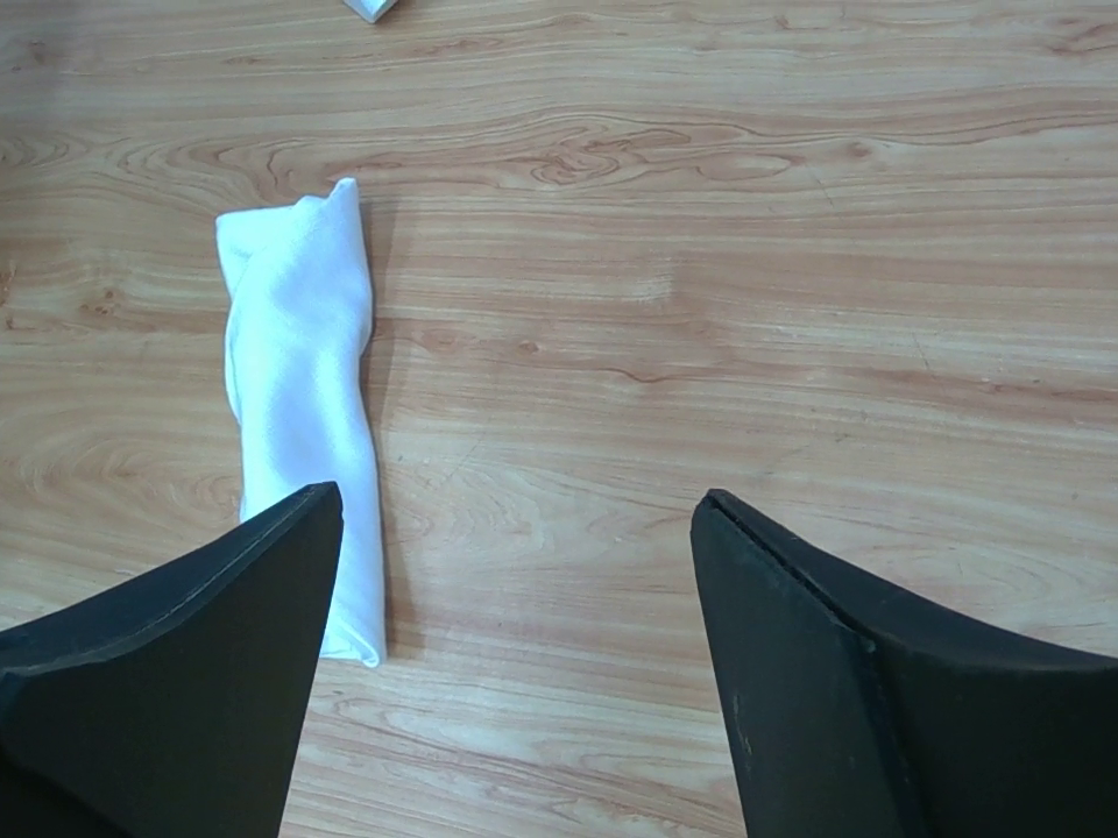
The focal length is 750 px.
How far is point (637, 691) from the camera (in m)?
0.33
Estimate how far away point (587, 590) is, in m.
0.34
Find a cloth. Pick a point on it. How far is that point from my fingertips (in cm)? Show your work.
Where the fingertips would meet: at (511, 503), depth ≈ 14.9 cm
Cloth: at (294, 260), depth ≈ 37.5 cm
Forward = object depth - fingertip depth = 37.5 - 14.9 = 22.6 cm
Right of the fingertips ≈ -11.0 cm
Down from the fingertips ≈ -9.6 cm
Straight-line distance = sqrt(forward^2 + right^2 + down^2) = sqrt(22.6^2 + (-11.0)^2 + (-9.6)^2) = 26.9 cm
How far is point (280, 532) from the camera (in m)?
0.12
